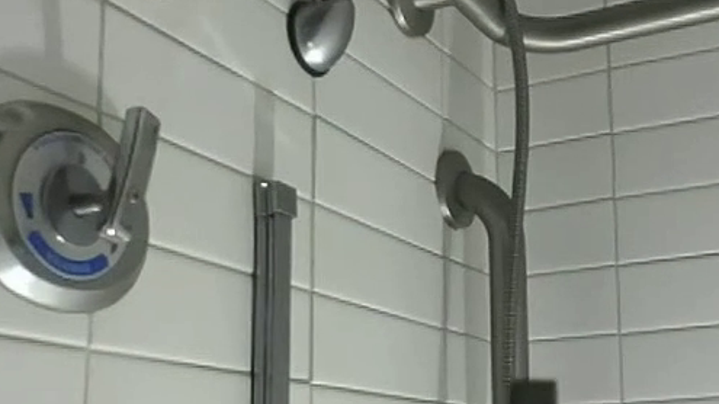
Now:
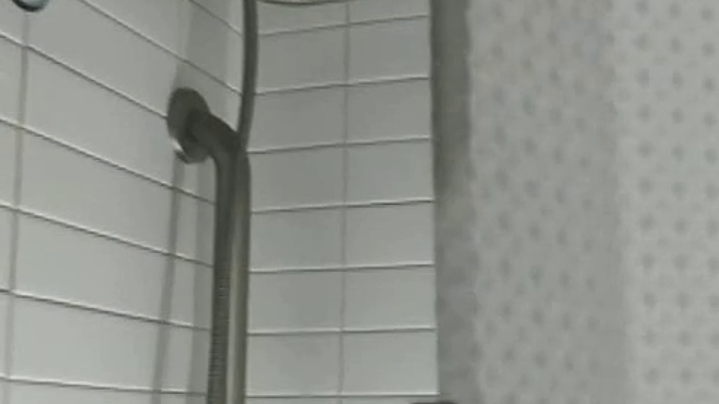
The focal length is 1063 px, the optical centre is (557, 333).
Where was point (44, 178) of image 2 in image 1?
[334, 255]
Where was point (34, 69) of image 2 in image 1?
[321, 138]
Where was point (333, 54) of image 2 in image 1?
[597, 103]
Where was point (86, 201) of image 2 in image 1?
[371, 276]
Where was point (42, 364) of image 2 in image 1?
out of view
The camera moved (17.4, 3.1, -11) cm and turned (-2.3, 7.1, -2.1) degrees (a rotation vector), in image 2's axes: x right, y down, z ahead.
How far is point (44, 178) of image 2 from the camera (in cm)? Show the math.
Match in image 1: (334, 255)
Lens distortion: small
Corrected for the turn = (334, 255) rotated by (2.3, -7.1, 2.1) degrees = (195, 198)
Shift in x = 195 - 44 = 151 px
Pixels from centre = 195 - 557 = -362 px
Depth = (focal length * move right - pixels from centre * move ahead) / shift = (1063 * 17.4 - (-362) * (-11)) / 151 = (18496.2 - 3982) / 151 = 14514.2 / 151 = 96.1 cm
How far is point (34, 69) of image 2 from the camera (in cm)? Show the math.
Match in image 1: (321, 138)
Lens distortion: small
Corrected for the turn = (321, 138) rotated by (2.3, -7.1, 2.1) degrees = (184, 74)
Shift in x = 184 - 34 = 150 px
Pixels from centre = 184 - 557 = -373 px
Depth = (focal length * move right - pixels from centre * move ahead) / shift = (1063 * 17.4 - (-373) * (-11)) / 150 = (18496.2 - 4103) / 150 = 14393.2 / 150 = 96.0 cm
